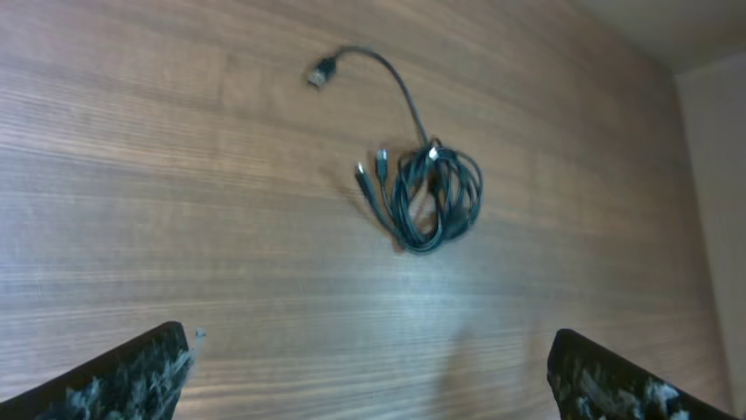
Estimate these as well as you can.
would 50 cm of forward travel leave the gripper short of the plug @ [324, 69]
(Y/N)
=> N.
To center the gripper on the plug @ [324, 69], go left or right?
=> Left!
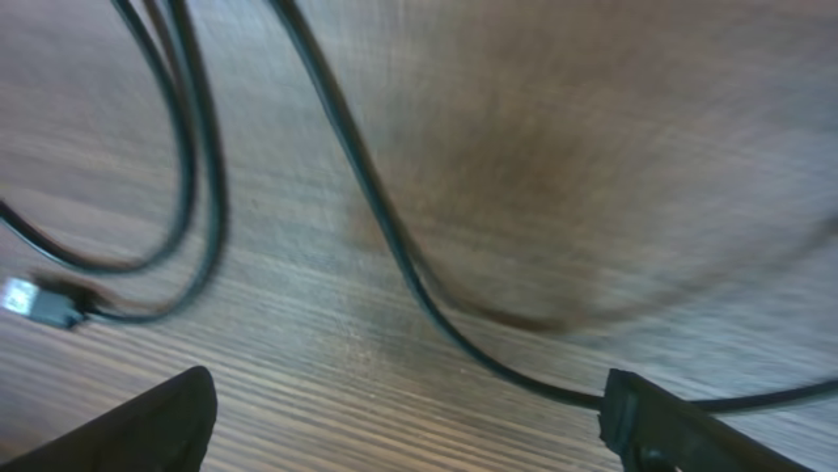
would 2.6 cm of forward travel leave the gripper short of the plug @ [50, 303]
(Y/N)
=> Y.
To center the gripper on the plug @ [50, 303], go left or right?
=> Left!
